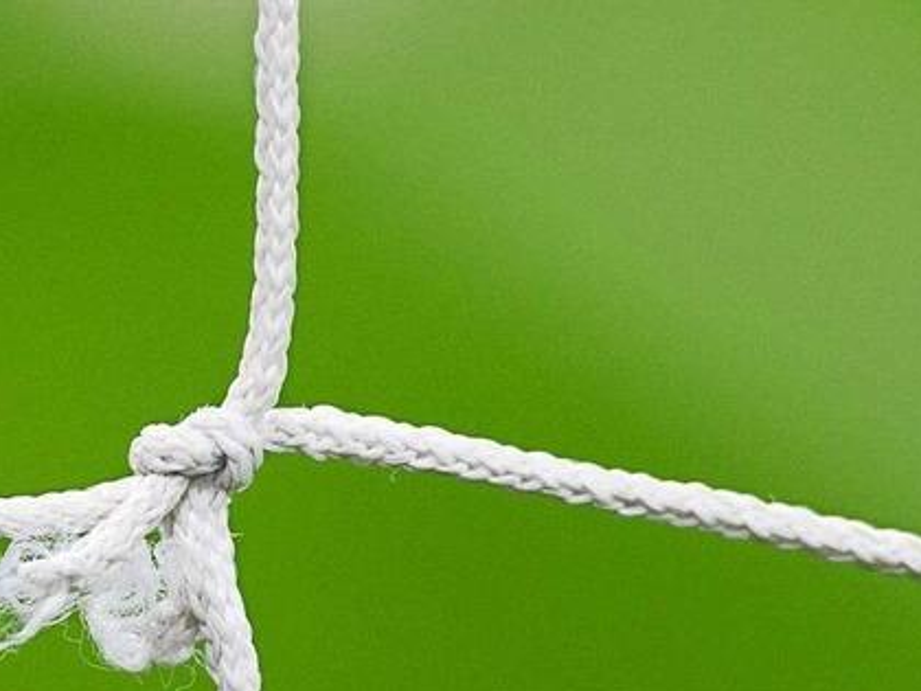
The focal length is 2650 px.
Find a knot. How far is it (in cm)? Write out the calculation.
Location: (202, 448)
Edge pixels: (130, 448), (262, 448)
Size in pixels = 262 - 130 = 132 px
Actual size ~ 1.2 cm
Depth = focal length * actual size / size in pixels = 2650 * 1.2 / 132 = 24.1 cm
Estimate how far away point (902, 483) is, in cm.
26.8
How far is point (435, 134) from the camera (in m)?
0.268
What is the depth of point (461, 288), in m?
0.268
